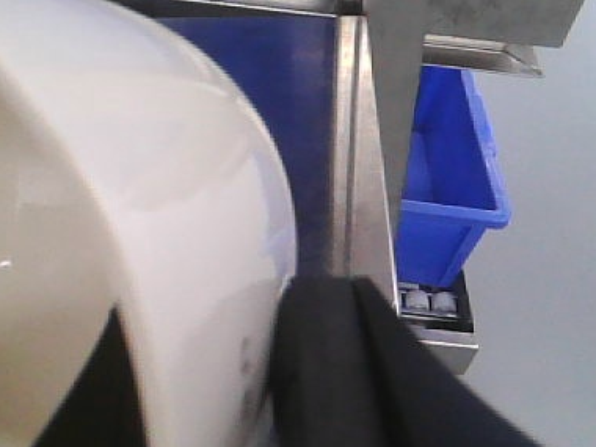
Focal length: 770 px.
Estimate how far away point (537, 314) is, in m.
1.205
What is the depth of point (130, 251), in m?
0.077
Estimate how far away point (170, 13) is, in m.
0.577
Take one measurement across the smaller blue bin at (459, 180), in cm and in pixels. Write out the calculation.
Actual size ≈ 28.2 cm
Opposite edges: (443, 286), (474, 86)
Size in the image = sqrt((474 - 443)^2 + (286 - 86)^2) = 202 px
